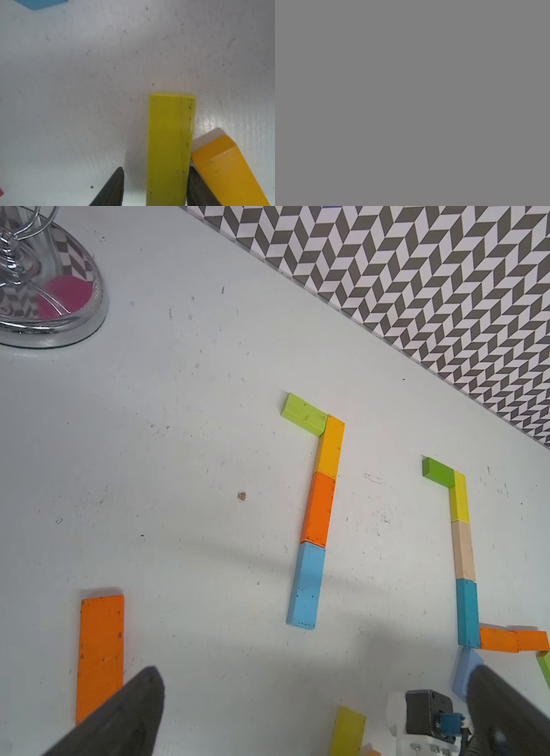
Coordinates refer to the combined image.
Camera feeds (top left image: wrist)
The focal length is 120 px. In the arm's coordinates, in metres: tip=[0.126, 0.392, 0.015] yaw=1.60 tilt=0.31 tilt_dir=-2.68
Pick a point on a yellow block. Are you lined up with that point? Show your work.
Yellow block: at (170, 139)
Going straight down, the gripper lands at: (153, 171)
Gap right in the image ≈ 0.011 m
Gap up in the image ≈ 0.034 m
Image right, in the arm's axes = (cos(yaw), sin(yaw)) = (cos(1.60), sin(1.60)) = (-0.029, 1.000)
Image up, in the arm's axes = (-sin(yaw), cos(yaw)) = (-1.000, -0.029)
Move = gap right × image right + gap up × image up = 0.011 × (-0.029, 1.000) + 0.034 × (-1.000, -0.029) = (-0.034, 0.010) m
Target = tip + move = (0.126, 0.392) + (-0.034, 0.010) = (0.092, 0.402) m
Length of the move = √((-0.034)² + 0.010²) = 0.035 m
Lined up (within 0.02 m)? 0.035 ≥ 0.02, so no
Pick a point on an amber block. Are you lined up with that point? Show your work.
Amber block: at (225, 167)
Going straight down, the gripper lands at: (153, 171)
Gap right in the image ≈ 0.045 m
Gap up in the image ≈ 0.016 m
Image right, in the arm's axes = (cos(yaw), sin(yaw)) = (cos(1.60), sin(1.60)) = (-0.029, 1.000)
Image up, in the arm's axes = (-sin(yaw), cos(yaw)) = (-1.000, -0.029)
Move = gap right × image right + gap up × image up = 0.045 × (-0.029, 1.000) + 0.016 × (-1.000, -0.029) = (-0.017, 0.045) m
Target = tip + move = (0.126, 0.392) + (-0.017, 0.045) = (0.109, 0.437) m
Length of the move = √((-0.017)² + 0.045²) = 0.048 m
Lined up (within 0.02 m)? 0.048 ≥ 0.02, so no
